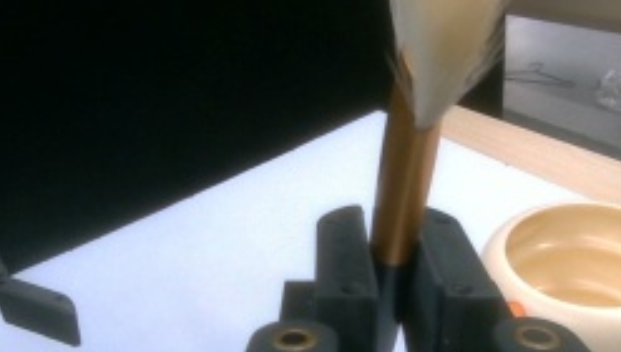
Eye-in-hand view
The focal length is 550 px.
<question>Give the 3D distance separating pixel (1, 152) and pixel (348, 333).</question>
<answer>Roughly 101.9 centimetres.</answer>
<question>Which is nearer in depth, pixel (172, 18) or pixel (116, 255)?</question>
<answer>Pixel (116, 255) is in front.</answer>
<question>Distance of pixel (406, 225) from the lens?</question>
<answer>Roughly 8.9 centimetres.</answer>
